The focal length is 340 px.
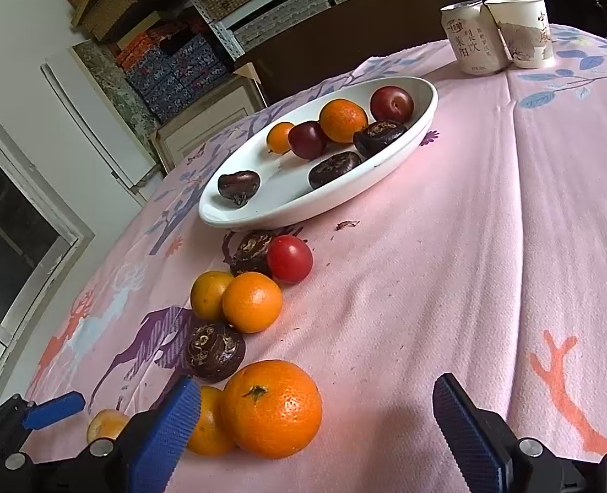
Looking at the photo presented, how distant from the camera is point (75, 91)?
1.196 metres

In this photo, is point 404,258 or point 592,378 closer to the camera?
point 592,378

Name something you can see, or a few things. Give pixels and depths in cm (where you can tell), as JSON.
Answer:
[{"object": "red plum", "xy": [289, 259], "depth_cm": 20.9}, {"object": "large orange", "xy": [271, 408], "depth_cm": 11.9}, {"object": "white oval plate", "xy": [260, 210]}, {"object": "paper cup", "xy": [523, 31], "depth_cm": 24.9}, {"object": "drink can", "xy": [468, 41], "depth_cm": 30.2}, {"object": "yellow-orange persimmon", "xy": [107, 424], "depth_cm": 17.1}]

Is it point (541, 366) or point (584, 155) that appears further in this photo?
point (584, 155)

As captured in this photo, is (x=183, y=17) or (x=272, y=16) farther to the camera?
(x=183, y=17)

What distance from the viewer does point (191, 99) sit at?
57.36 inches

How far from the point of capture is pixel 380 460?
0.358ft

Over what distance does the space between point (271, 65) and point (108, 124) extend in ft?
2.700

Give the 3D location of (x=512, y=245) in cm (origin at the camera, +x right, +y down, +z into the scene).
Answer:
(10.5, -0.3, 14.9)

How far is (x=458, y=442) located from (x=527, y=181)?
16.5 cm

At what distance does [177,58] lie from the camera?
4.329ft

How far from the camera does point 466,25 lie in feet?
0.946

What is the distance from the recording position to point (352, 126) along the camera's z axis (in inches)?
11.66

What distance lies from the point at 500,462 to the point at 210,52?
1579mm

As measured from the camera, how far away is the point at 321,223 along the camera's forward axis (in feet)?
0.841

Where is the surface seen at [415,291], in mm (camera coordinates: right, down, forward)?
(57, 22, 167)

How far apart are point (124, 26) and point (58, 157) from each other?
738 mm

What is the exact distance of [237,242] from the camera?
1.012 feet
